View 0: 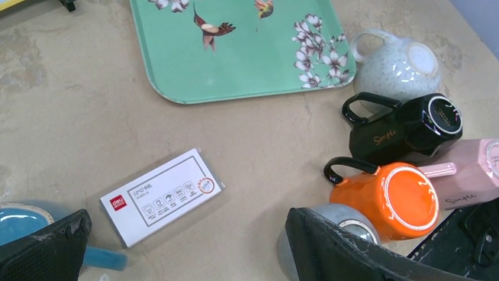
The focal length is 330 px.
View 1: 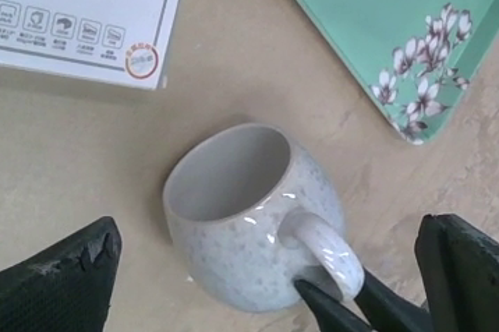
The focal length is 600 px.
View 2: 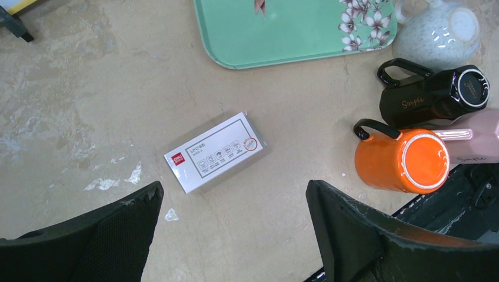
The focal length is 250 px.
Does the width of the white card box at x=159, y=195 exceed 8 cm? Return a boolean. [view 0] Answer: False
